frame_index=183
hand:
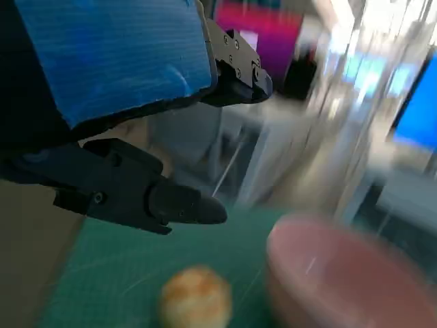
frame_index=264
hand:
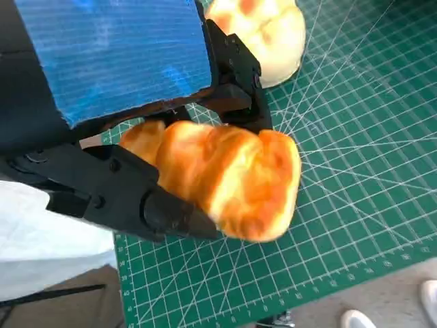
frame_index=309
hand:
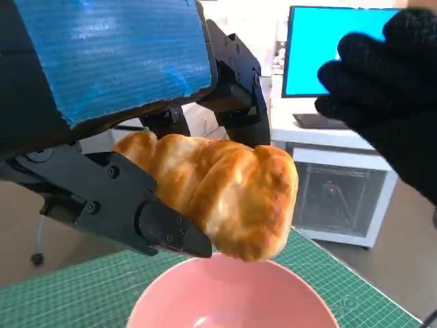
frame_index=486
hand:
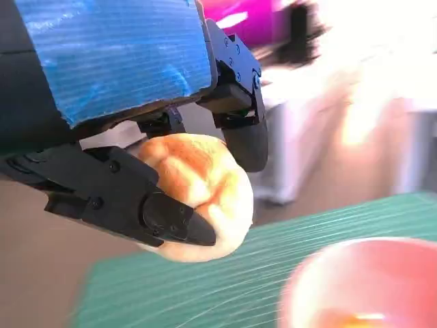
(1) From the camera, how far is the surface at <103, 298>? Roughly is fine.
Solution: Roughly 36 cm.
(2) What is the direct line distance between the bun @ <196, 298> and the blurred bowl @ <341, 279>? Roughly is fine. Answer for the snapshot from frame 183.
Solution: They're about 23 cm apart.
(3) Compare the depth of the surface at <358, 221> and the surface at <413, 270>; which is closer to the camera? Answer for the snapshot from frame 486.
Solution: The surface at <413, 270>.
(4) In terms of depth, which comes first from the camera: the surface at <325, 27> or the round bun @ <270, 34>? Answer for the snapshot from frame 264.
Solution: The round bun @ <270, 34> is closer to the camera.
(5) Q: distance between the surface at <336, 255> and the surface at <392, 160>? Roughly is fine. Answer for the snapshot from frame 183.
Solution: Somewhere around 78 cm.
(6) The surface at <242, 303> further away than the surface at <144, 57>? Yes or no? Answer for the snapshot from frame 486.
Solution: yes
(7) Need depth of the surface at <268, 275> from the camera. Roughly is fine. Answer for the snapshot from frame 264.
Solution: Roughly 15 cm from the viewpoint.
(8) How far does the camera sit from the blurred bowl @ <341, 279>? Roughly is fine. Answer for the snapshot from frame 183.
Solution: Roughly 38 cm.
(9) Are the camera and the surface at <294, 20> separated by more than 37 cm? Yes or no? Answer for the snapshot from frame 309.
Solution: yes
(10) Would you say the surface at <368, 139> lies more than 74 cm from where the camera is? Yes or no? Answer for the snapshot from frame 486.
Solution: yes
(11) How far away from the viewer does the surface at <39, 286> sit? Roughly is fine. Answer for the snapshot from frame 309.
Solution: 39 cm, roughly.
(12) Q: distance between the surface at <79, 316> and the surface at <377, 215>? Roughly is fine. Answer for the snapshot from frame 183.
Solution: About 114 cm.
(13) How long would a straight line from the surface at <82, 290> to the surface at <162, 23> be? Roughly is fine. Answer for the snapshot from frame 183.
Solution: Just about 31 cm.
